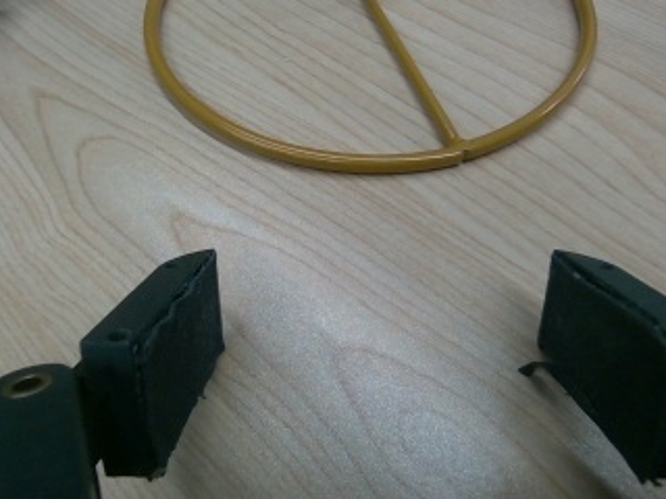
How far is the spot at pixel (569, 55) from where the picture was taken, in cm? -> ~15.1 centimeters.
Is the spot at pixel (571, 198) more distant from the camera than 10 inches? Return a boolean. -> False
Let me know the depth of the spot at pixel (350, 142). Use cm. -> ~13.4 centimeters.
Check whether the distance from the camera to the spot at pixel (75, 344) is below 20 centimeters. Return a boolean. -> True
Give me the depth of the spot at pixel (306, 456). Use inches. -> ~3.6 inches.
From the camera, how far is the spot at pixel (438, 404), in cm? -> ~9.6 centimeters.
